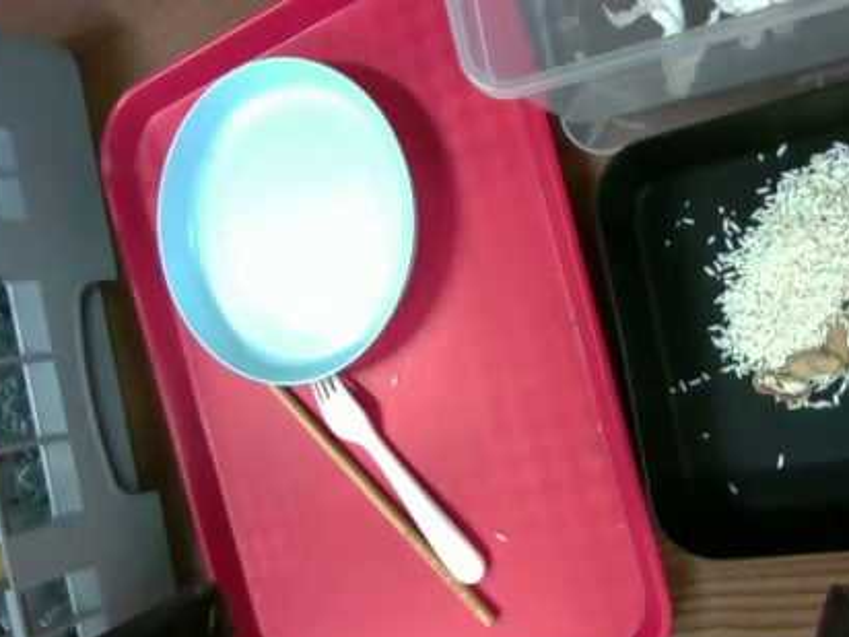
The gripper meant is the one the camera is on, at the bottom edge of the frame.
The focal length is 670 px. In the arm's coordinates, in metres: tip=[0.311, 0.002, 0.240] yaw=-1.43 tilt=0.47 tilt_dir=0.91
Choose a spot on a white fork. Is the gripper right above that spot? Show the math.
White fork: pixel (349, 421)
Where the gripper would land: (696, 395)
Offset right in the image ≈ -0.197 m
Offset up in the image ≈ -0.025 m
Image right, in the arm's axes = (cos(yaw), sin(yaw)) = (cos(-1.43), sin(-1.43)) = (0.140, -0.990)
Image up, in the arm's axes = (-sin(yaw), cos(yaw)) = (0.990, 0.140)
Move = offset right × image right + offset up × image up = -0.197 × (0.140, -0.990) + (-0.025) × (0.990, 0.140) = (-0.052, 0.192) m
New position = tip + move = (0.311, 0.002) + (-0.052, 0.192) = (0.259, 0.194) m
Length of the move = √((-0.052)² + 0.192²) = 0.199 m
Lined up (within 0.02 m)? 0.199 ≥ 0.02, so no
